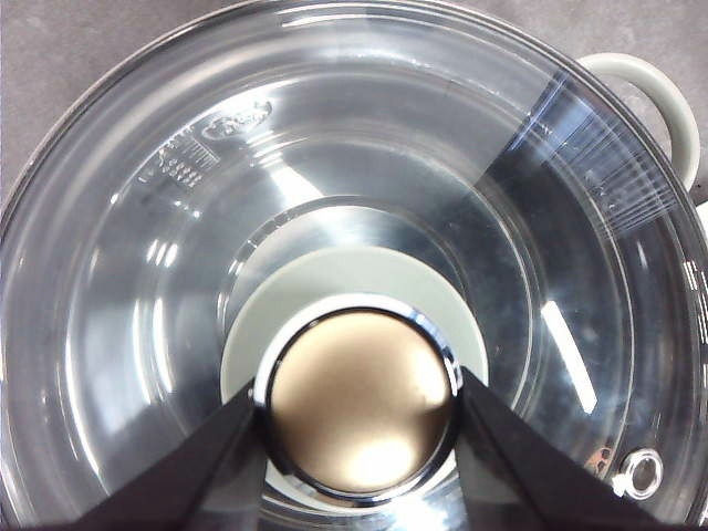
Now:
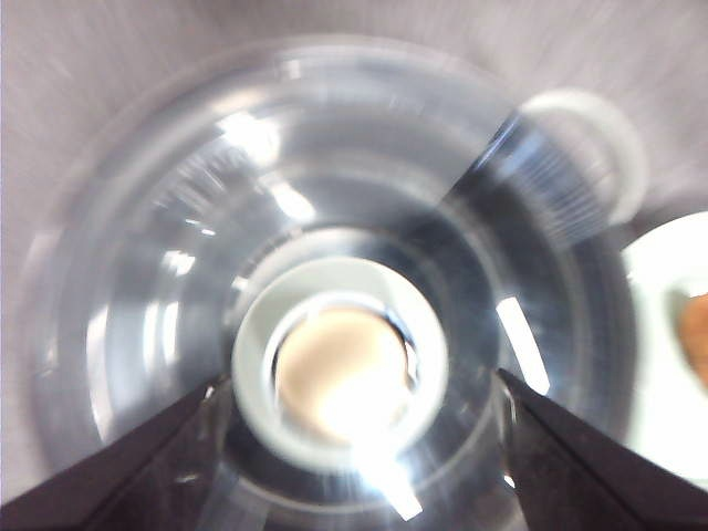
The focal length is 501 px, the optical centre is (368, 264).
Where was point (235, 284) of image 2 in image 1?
[231, 269]
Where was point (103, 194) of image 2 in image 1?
[66, 169]
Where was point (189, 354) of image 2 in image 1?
[181, 346]
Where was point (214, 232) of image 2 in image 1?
[203, 213]
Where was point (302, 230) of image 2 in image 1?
[306, 206]
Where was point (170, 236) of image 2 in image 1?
[153, 216]
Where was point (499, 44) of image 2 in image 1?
out of view
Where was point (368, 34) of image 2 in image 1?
out of view
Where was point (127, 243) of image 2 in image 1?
[100, 227]
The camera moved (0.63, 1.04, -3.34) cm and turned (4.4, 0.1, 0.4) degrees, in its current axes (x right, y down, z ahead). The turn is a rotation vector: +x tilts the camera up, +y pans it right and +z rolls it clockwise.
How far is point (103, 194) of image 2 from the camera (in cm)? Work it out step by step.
Match in image 1: (66, 169)
Lens distortion: small
With the camera's turn undone = (66, 169) rotated by (-4.4, -0.1, -0.4) degrees = (68, 210)
Disparity in x = 68 - 103 = -35 px
Pixels from centre = 68 - 368 = -300 px
Depth = (focal length * move right - pixels from centre * move ahead) / disparity = (501 * 0.63 - (-300) * (-3.34)) / (-35) = (315.63 - 1002) / (-35) = -686.37 / (-35) = 19.6 cm
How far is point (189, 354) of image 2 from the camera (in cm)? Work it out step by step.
Match in image 1: (181, 346)
Lens distortion: small
With the camera's turn undone = (181, 346) rotated by (-4.4, -0.1, -0.4) degrees = (178, 387)
Disparity in y = 387 - 354 = 33 px
Pixels from centre = 387 - 264 = 123 px
Depth = (focal length * move down - pixels from centre * move ahead) / disparity = (501 * 1.04 - 123 * (-3.34)) / 33 = (521.04 - (-410.82)) / 33 = 931.86 / 33 = 28.2 cm
